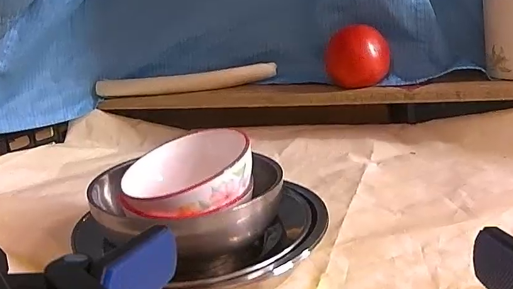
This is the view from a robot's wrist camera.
### Which edge should a side-to-side scan start from, right or left, if the red tomato at (358, 56) is meant to come ahead of the white flask?
left

### If fog creeps into the image from the bottom edge, which of the red tomato at (358, 56) or the white flask is swallowed first?
the red tomato

### If someone pokes the left side of the red tomato at (358, 56) from the camera's perspective, does it slide closer or farther with respect to the white flask?
closer

